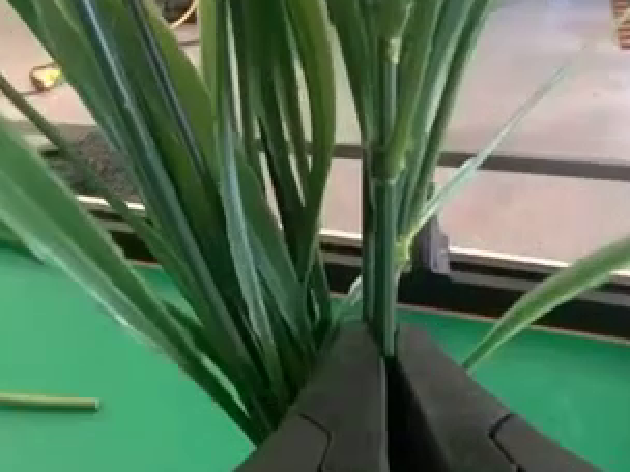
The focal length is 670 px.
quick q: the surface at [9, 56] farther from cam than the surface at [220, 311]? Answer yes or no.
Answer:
yes
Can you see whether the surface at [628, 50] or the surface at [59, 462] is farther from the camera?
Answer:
The surface at [628, 50], by depth.
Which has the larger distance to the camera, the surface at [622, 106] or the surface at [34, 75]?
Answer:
The surface at [34, 75] is more distant.
